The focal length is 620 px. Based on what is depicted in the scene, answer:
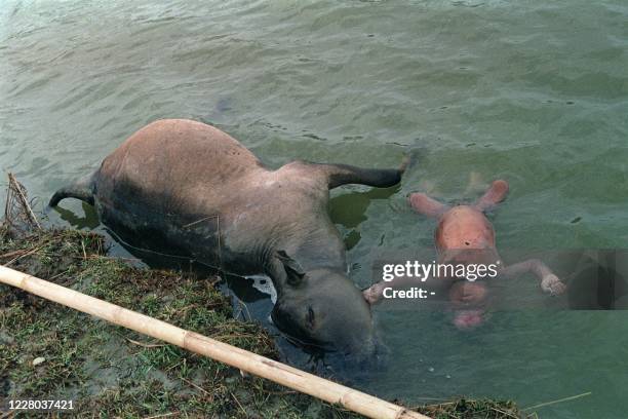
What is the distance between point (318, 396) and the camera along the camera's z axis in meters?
4.04

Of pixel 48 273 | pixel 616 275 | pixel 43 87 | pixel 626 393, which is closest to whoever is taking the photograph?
pixel 626 393

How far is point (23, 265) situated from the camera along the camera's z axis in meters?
6.23

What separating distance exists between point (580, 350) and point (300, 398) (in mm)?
2121

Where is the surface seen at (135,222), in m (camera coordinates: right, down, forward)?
(-1.84, 0.13, 6.41)

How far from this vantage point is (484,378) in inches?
179

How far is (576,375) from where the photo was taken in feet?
14.6

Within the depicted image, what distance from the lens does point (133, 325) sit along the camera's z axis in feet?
15.7

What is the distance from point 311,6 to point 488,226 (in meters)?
6.39

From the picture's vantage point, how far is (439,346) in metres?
4.86

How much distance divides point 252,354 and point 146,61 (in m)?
7.76

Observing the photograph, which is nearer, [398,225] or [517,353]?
[517,353]

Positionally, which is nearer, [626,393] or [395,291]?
[626,393]

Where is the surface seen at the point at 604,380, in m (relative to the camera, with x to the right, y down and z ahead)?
(2.05, 1.20, 4.37)

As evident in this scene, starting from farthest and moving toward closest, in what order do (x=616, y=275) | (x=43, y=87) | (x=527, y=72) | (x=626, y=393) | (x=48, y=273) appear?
(x=43, y=87) → (x=527, y=72) → (x=48, y=273) → (x=616, y=275) → (x=626, y=393)

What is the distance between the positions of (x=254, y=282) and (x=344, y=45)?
488 cm

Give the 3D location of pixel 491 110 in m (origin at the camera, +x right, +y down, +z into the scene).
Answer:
(2.12, -1.19, 7.44)

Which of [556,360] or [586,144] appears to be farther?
[586,144]

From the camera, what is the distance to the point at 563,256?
215 inches

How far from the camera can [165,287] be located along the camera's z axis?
5.80 m

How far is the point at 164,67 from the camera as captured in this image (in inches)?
408

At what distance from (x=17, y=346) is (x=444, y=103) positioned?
5464 millimetres

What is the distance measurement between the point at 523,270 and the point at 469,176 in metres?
1.52
